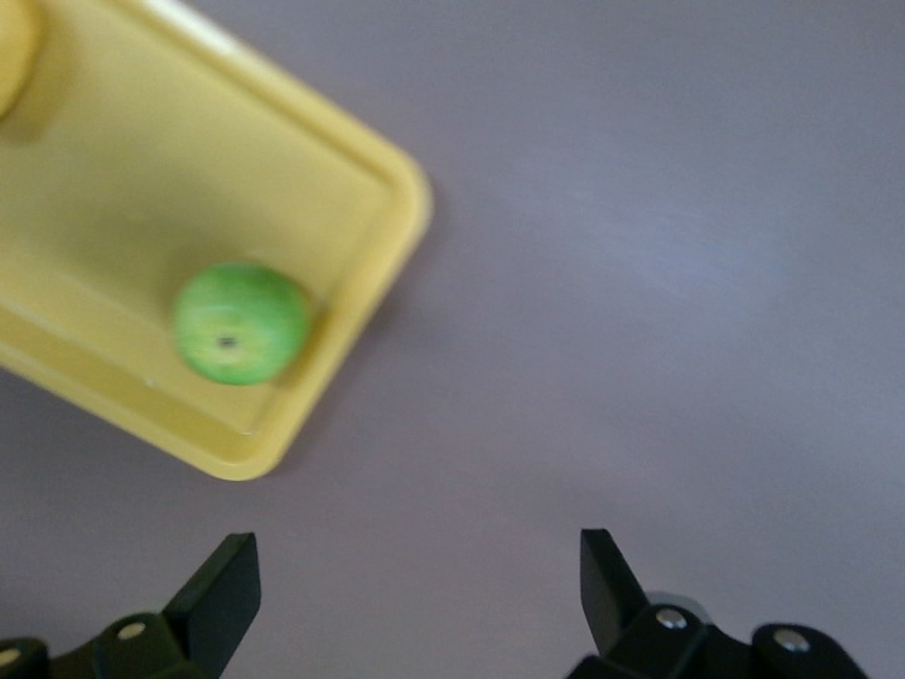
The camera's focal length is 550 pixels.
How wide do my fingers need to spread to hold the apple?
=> Around 3 in, I'd say.
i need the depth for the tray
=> 14 in from the camera.
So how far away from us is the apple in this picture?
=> Close to 12 in.
